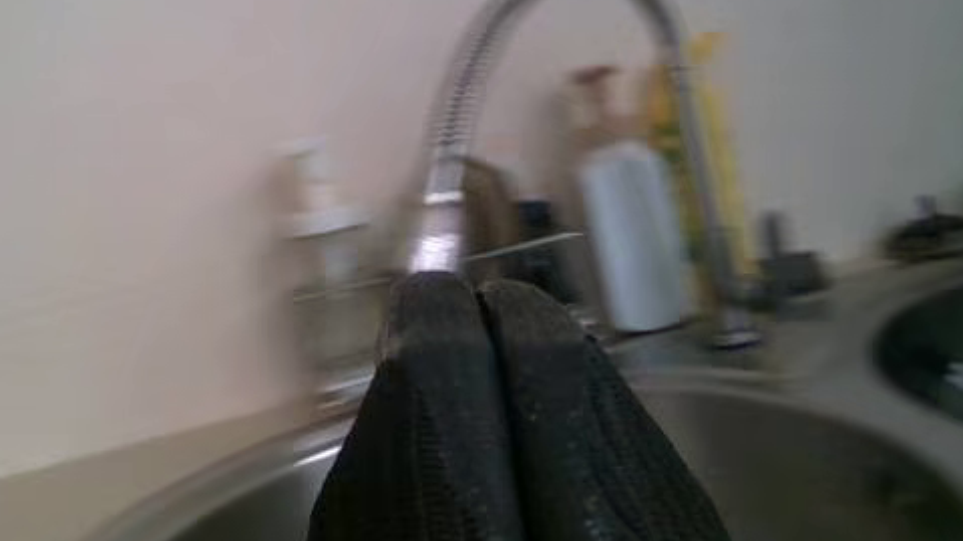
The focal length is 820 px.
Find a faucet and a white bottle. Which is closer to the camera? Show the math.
Faucet: pixel (433, 240), depth ≈ 34.4 cm
White bottle: pixel (626, 184), depth ≈ 54.1 cm
Depths: 34.4 < 54.1
Answer: faucet
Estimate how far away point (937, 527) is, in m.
0.309
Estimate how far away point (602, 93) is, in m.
0.556
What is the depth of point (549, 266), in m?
0.543
